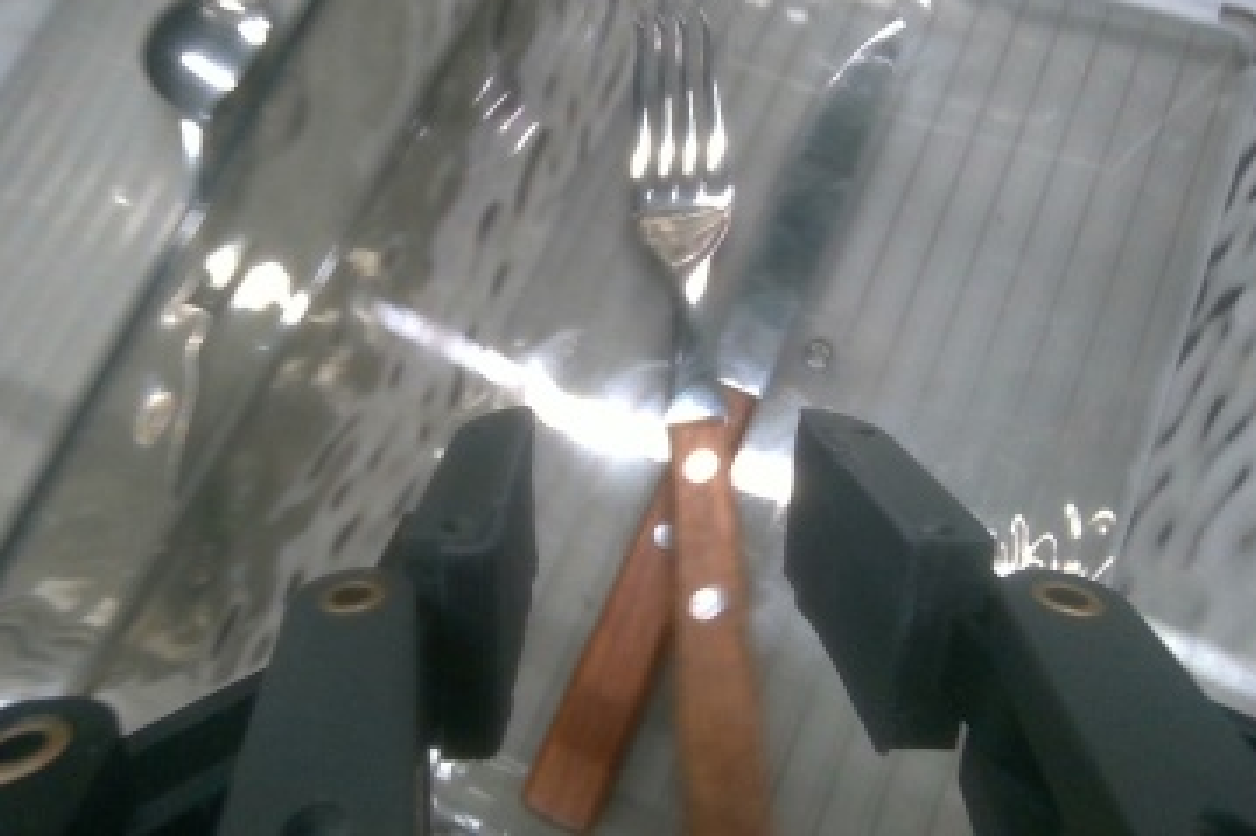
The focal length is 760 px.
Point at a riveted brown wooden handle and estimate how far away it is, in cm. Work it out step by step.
Pixel: (722, 739)
Edges: (674, 633), (747, 626)
Apparent size = √((747 − 674)² + (633 − 626)²) = 73 px
True size ≈ 1.3 cm
Distance from the camera = focal length × true size / apparent size = 760 × 1.3 / 73 = 13.5 cm
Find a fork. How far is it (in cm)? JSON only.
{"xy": [680, 155], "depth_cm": 20.3}
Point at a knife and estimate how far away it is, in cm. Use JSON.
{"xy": [593, 729], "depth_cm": 15.2}
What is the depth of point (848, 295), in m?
0.188
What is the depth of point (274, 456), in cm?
19.0
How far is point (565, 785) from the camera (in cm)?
14.9
